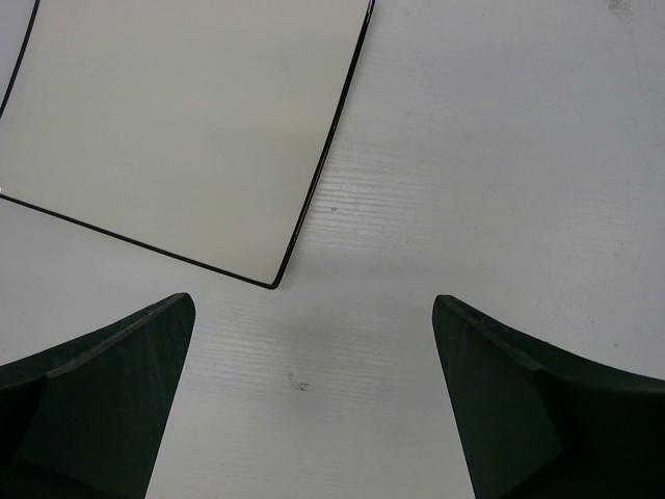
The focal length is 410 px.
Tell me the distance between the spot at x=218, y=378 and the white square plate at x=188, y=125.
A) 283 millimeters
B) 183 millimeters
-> B)
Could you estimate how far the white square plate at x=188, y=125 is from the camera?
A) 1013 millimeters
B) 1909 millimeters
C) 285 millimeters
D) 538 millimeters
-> C)
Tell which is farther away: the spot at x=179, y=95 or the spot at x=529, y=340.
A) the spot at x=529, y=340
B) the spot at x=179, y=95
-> B)
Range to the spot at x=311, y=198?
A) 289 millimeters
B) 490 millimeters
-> A)
